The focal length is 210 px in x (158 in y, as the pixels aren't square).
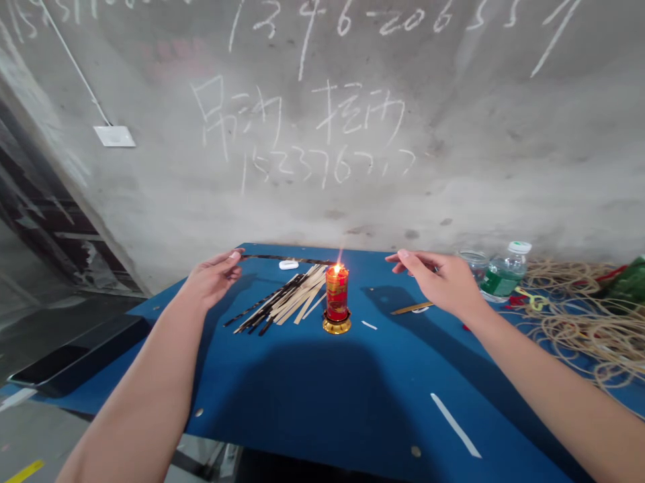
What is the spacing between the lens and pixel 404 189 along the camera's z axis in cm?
61.9

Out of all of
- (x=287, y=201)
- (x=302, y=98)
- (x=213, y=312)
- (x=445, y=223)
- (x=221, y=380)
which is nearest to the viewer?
(x=221, y=380)

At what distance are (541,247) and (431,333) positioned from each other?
602mm

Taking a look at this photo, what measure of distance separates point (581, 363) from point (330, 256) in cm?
59.8

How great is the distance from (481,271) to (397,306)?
25.3 centimetres

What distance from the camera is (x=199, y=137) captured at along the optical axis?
26.43 inches

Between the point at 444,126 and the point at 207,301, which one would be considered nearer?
the point at 207,301

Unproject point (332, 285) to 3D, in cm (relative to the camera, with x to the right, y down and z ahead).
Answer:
(1.7, 9.4, 33.8)

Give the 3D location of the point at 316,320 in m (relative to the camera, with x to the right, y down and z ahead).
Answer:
(-0.009, 0.210, 0.423)

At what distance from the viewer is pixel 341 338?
378 millimetres

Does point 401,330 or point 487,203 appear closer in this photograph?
point 401,330

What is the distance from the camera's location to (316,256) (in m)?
0.716

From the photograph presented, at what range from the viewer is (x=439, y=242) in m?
0.687

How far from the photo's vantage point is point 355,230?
744 millimetres

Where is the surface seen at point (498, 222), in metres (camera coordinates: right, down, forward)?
(0.552, -0.080, 0.607)

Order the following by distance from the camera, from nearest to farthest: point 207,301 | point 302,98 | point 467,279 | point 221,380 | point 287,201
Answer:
point 467,279, point 221,380, point 207,301, point 302,98, point 287,201

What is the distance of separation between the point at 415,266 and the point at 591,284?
0.510 m

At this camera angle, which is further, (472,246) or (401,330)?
(472,246)

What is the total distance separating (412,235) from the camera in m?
0.700

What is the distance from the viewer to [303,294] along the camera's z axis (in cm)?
49.0

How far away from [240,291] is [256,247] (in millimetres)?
309

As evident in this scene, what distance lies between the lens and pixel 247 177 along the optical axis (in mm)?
720

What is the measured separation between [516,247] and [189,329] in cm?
59.9
